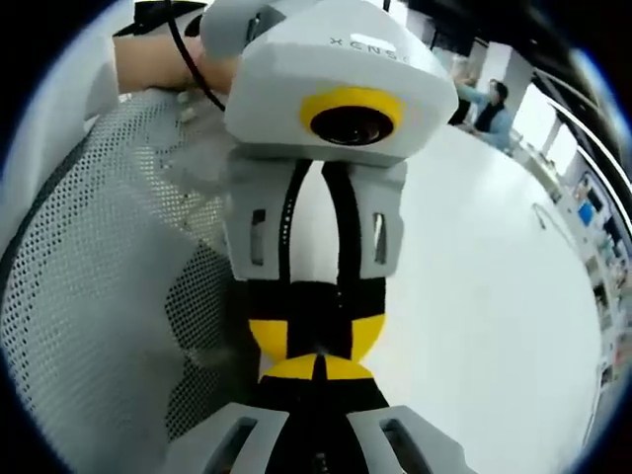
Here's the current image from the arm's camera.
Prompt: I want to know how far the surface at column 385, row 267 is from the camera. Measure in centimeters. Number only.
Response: 11.0

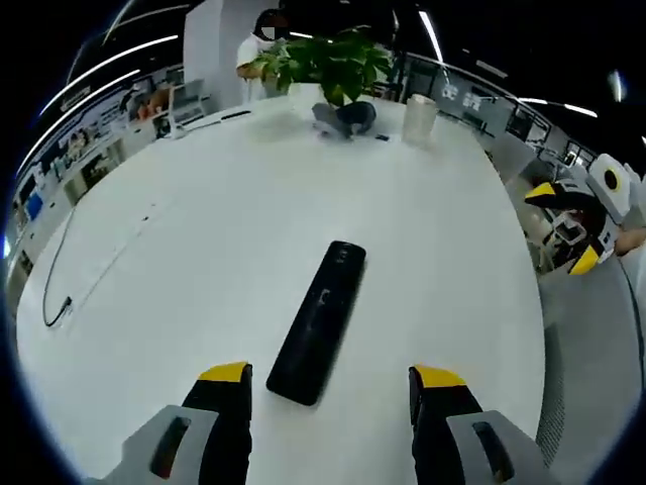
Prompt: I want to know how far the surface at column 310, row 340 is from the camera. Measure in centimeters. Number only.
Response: 15.2

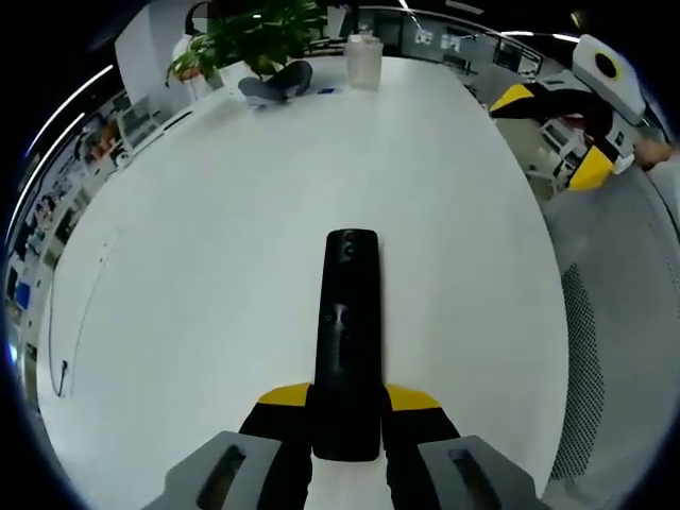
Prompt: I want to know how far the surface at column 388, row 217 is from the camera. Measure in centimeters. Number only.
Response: 18.7

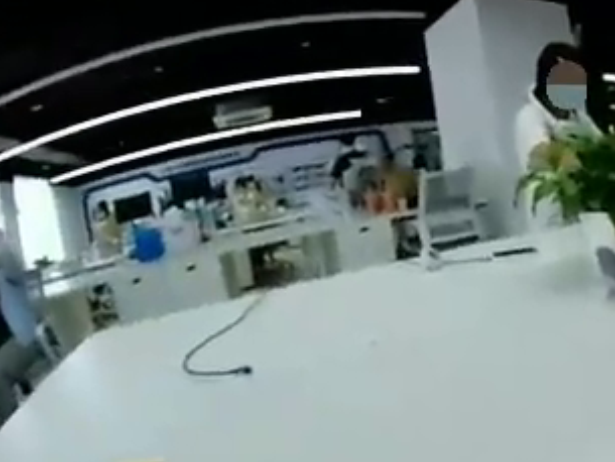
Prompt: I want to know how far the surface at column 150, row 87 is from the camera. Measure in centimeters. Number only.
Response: 405.7

